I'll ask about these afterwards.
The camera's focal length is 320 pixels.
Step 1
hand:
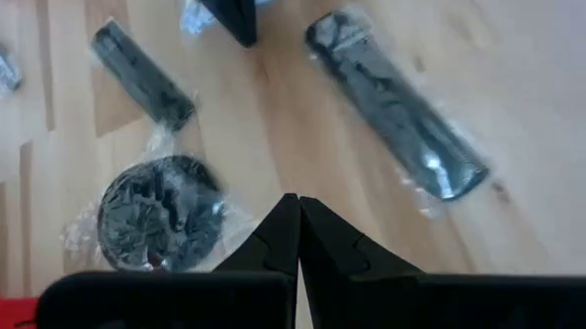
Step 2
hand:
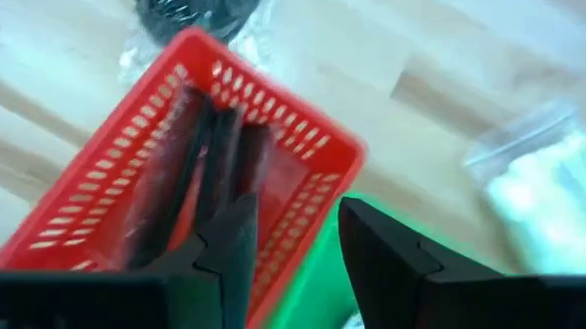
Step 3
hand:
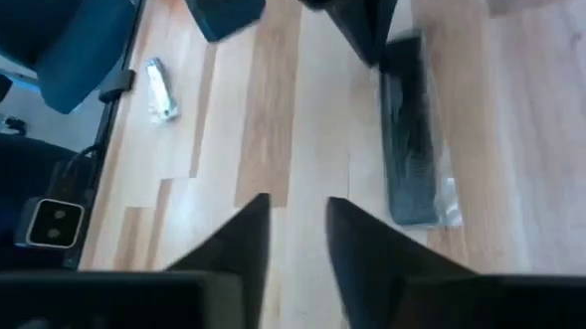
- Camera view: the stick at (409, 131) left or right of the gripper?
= right
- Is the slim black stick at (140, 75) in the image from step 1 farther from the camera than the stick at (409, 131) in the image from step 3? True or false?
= True.
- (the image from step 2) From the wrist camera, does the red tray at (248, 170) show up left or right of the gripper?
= left
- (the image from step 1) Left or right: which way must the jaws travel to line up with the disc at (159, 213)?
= left
